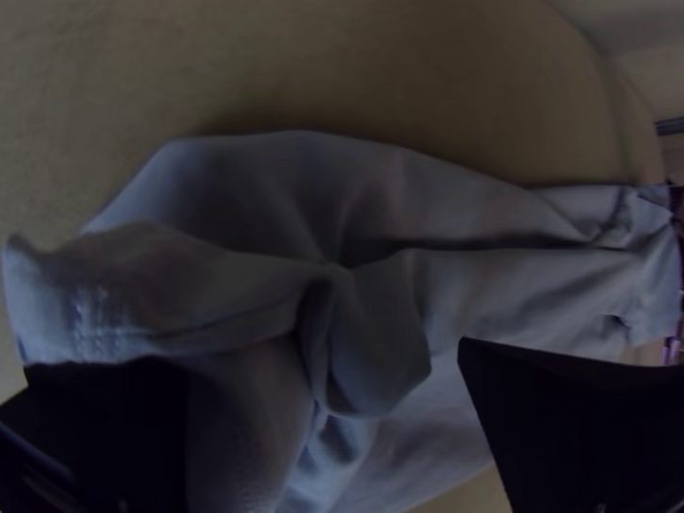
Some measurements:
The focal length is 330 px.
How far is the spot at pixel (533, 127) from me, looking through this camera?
About 197 mm
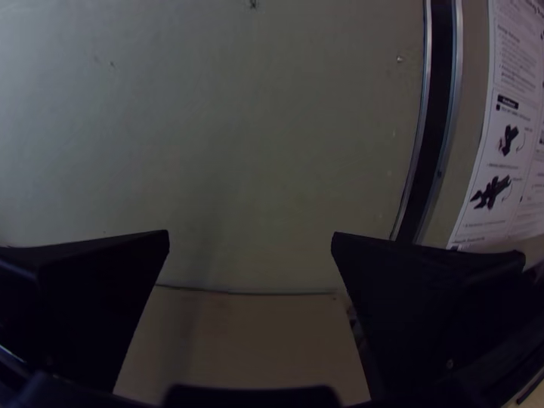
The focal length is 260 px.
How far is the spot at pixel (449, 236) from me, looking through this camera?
About 632 mm
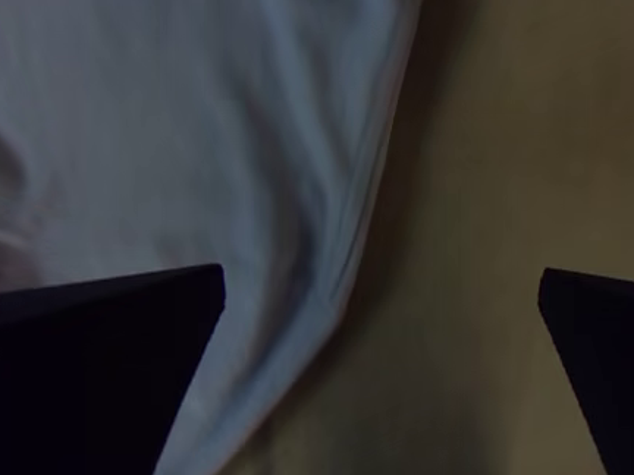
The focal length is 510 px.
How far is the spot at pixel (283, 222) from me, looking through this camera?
About 198 mm
